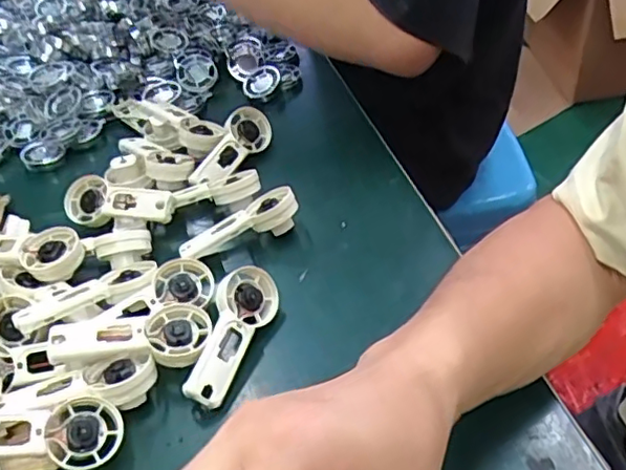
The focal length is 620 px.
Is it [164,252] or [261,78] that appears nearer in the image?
[164,252]

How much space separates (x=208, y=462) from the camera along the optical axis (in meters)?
0.20

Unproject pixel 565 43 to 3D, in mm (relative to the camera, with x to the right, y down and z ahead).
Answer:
(638, -483, 1547)

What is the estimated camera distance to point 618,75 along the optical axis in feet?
5.51

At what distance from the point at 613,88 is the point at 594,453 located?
1630mm

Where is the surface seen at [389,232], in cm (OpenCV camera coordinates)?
(5.8, -0.2, 47.4)

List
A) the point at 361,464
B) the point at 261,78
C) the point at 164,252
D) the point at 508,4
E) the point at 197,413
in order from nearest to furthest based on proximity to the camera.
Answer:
the point at 361,464
the point at 197,413
the point at 164,252
the point at 261,78
the point at 508,4

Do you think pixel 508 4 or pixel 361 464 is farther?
pixel 508 4

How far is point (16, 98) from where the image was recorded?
2.047 feet

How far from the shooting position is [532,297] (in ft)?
1.05

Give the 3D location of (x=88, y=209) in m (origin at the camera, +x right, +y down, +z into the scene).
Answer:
(-0.177, -0.020, 0.503)

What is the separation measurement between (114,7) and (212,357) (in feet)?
1.69

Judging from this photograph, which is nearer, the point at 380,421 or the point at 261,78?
the point at 380,421

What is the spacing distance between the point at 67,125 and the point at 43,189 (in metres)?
0.06

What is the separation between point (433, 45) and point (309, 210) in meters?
0.17

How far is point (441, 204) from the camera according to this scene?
835 mm

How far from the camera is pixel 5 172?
591 millimetres

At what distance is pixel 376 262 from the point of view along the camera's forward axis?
0.45 metres

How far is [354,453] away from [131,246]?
0.974ft

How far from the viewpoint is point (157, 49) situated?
2.148ft

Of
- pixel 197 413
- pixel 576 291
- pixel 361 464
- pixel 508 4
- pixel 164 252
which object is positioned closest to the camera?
pixel 361 464

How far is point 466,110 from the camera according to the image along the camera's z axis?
0.73 meters

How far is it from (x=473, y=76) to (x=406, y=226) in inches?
12.08
